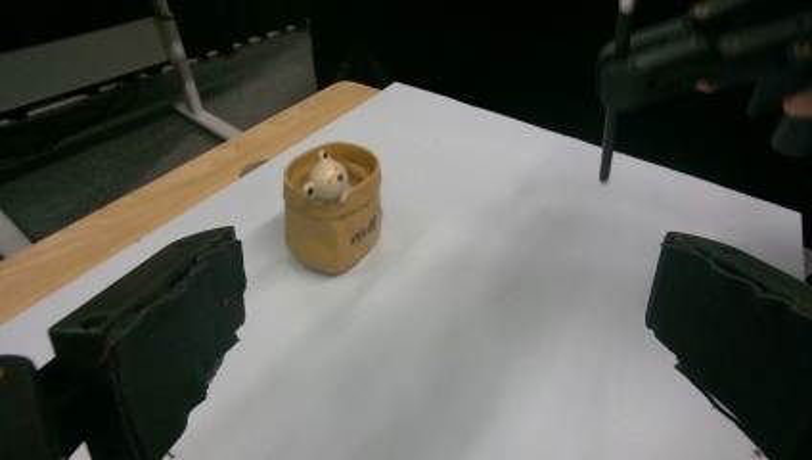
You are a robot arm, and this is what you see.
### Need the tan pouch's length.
107 mm

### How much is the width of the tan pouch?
73 mm

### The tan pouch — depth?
306 mm

